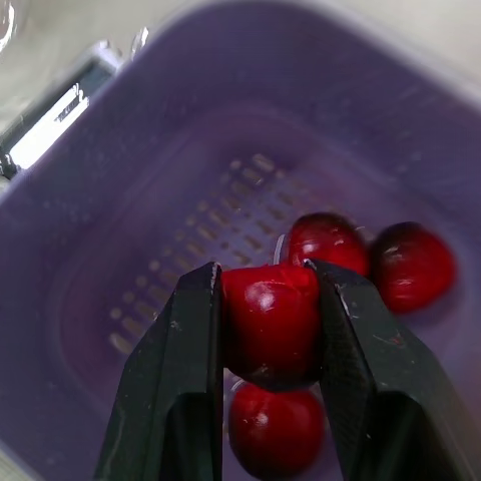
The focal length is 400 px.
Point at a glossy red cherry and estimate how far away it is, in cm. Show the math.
Pixel: (412, 261)
Endpoints: (392, 227), (431, 303)
Apparent size = sqrt((431 - 392)**2 + (303 - 227)**2) = 85 px
True size ~ 3.0 cm
Distance = focal length * true size / apparent size = 400 * 3.0 / 85 = 14.1 cm
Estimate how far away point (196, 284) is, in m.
0.08
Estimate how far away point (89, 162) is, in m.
0.13
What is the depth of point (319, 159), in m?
0.17
